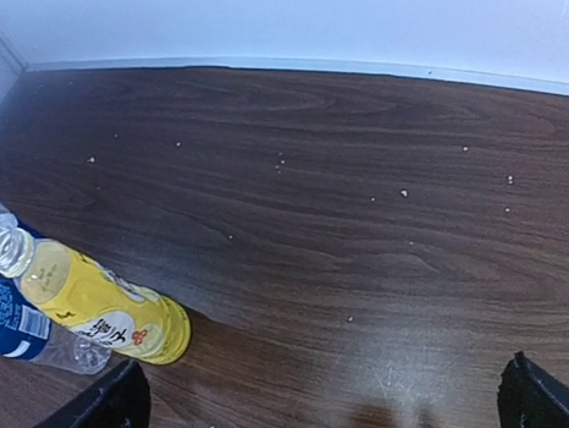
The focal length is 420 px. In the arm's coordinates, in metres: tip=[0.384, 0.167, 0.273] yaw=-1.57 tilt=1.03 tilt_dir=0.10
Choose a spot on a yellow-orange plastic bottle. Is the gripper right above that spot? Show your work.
Yellow-orange plastic bottle: pixel (126, 318)
Going straight down, the gripper lands at: (379, 411)
Error right in the image ≈ -0.175 m
Error up in the image ≈ 0.058 m
Image right, in the arm's axes = (cos(yaw), sin(yaw)) = (cos(-1.57), sin(-1.57)) = (0.001, -1.000)
Image up, in the arm's axes = (-sin(yaw), cos(yaw)) = (1.000, 0.001)
Move = error right × image right + error up × image up = -0.175 × (0.001, -1.000) + 0.058 × (1.000, 0.001) = (0.058, 0.175) m
New position = tip + move = (0.384, 0.167) + (0.058, 0.175) = (0.442, 0.342) m
Distance to move = √(0.058² + 0.175²) = 0.184 m
Lined up (within 0.02 m)? 0.184 ≥ 0.02, so no
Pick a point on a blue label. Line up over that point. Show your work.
Blue label: pixel (15, 330)
Going straight down, the gripper lands at: (379, 411)
Error right in the image ≈ -0.263 m
Error up in the image ≈ 0.032 m
Image right, in the arm's axes = (cos(yaw), sin(yaw)) = (cos(-1.57), sin(-1.57)) = (0.001, -1.000)
Image up, in the arm's axes = (-sin(yaw), cos(yaw)) = (1.000, 0.001)
Move = error right × image right + error up × image up = -0.263 × (0.001, -1.000) + 0.032 × (1.000, 0.001) = (0.032, 0.263) m
New position = tip + move = (0.384, 0.167) + (0.032, 0.263) = (0.416, 0.430) m
Distance to move = √(0.032² + 0.263²) = 0.265 m
Lined up already (within 0.02 m)? 0.265 ≥ 0.02, so no
